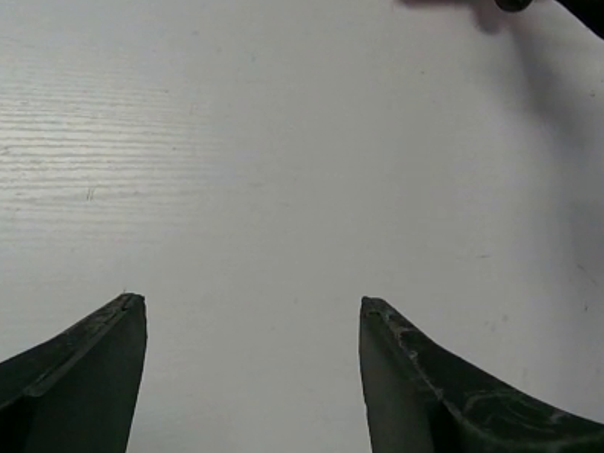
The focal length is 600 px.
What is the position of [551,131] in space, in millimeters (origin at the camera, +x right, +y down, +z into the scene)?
(215, -82, 529)

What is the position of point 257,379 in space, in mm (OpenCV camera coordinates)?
(-28, 95, 370)

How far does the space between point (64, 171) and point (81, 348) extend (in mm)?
246

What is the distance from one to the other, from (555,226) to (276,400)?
29.6 cm

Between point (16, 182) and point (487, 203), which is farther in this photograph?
point (487, 203)

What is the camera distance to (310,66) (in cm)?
41.1

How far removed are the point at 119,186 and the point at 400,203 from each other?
202mm

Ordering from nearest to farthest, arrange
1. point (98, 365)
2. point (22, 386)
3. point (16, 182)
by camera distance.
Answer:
1. point (22, 386)
2. point (98, 365)
3. point (16, 182)

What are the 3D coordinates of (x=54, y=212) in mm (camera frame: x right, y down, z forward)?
(-135, -7, 319)

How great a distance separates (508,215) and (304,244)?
7.62 inches

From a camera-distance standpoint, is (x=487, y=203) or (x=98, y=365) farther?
(x=487, y=203)

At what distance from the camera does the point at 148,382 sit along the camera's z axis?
0.336 m

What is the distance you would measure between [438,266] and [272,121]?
167 mm

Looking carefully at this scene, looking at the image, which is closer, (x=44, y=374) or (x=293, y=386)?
(x=44, y=374)

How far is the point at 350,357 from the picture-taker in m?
0.405

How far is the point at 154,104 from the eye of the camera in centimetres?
35.4

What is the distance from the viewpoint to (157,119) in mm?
354

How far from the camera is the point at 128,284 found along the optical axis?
0.336 meters

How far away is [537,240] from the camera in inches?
19.99

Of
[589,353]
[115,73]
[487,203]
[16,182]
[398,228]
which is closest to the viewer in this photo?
[16,182]

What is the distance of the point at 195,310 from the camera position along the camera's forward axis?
35.4cm

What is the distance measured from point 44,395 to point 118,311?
0.145 feet

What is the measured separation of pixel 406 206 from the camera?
0.441 metres
